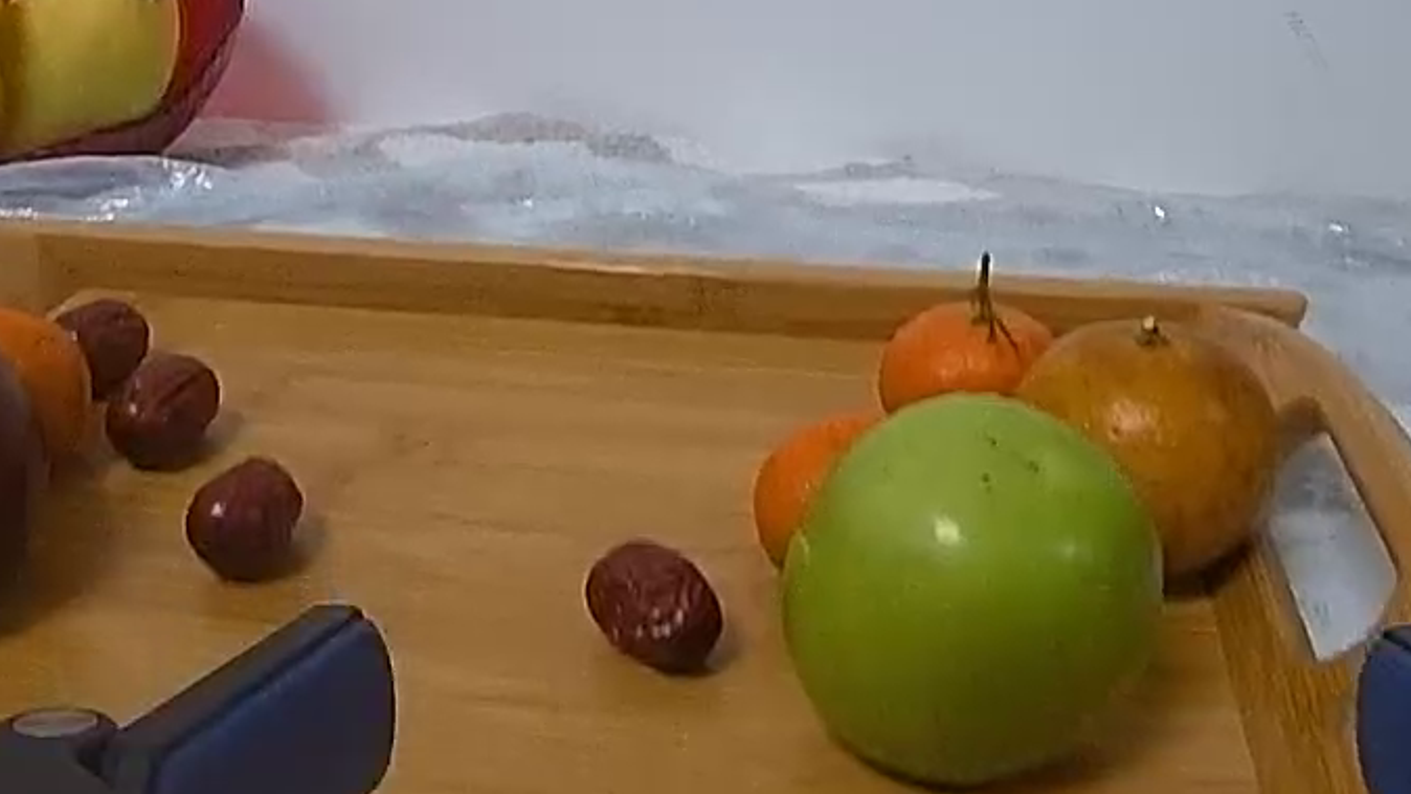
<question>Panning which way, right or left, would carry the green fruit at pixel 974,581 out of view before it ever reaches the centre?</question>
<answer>Left</answer>
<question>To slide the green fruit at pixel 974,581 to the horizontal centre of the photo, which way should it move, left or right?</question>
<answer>Left</answer>
